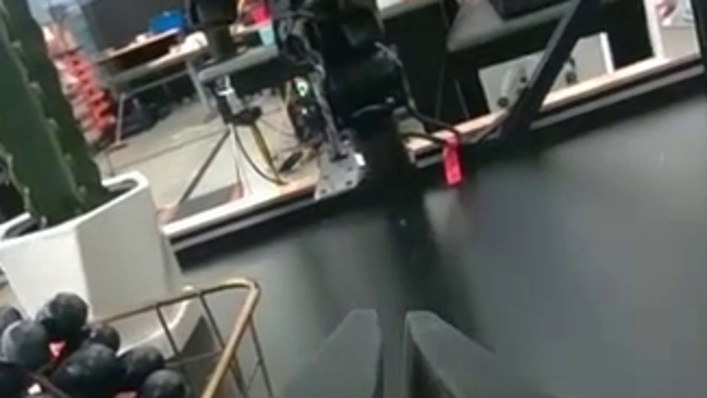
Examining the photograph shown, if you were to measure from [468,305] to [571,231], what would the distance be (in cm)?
8.4

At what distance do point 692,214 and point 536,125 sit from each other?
219 mm

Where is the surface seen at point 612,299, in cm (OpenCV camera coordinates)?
(13.2, 5.1, 36.4)

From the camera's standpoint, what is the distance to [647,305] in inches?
13.73

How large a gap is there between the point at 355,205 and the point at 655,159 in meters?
0.238

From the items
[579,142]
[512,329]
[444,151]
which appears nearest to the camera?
[512,329]

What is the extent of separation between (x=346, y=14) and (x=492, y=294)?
35.8 centimetres

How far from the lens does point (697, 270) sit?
358mm

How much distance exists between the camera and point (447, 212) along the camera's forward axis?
52.9 cm

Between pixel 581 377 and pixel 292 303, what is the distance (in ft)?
0.742

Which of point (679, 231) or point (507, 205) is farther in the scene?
point (507, 205)

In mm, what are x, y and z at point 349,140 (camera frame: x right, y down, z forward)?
(-5, -60, 734)

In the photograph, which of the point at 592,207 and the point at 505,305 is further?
the point at 592,207

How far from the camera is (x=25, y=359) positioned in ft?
0.905

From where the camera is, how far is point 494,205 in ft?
1.665

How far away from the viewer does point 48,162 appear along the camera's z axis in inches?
20.86

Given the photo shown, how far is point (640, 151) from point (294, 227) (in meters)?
0.283

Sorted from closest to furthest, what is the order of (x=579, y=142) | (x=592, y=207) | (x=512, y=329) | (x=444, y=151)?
(x=512, y=329)
(x=592, y=207)
(x=579, y=142)
(x=444, y=151)

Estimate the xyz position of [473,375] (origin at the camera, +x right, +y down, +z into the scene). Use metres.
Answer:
(0.014, 0.020, 0.081)

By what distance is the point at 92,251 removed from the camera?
1.727 ft

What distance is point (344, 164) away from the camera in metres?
0.692

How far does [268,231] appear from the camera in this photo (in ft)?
2.056
